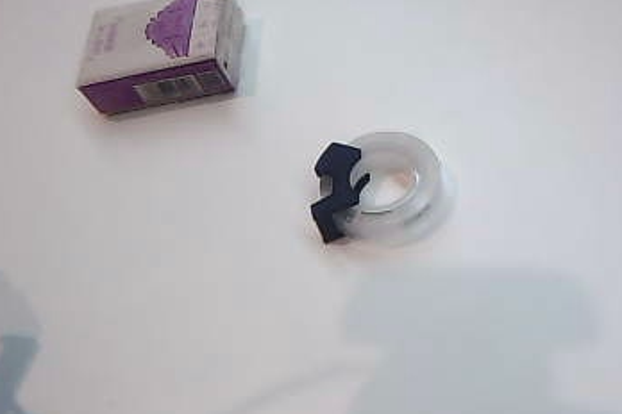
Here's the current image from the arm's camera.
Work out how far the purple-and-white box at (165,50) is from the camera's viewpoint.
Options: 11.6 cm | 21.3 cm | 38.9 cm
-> 38.9 cm
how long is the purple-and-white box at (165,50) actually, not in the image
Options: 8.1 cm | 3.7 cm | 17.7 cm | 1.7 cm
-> 8.1 cm
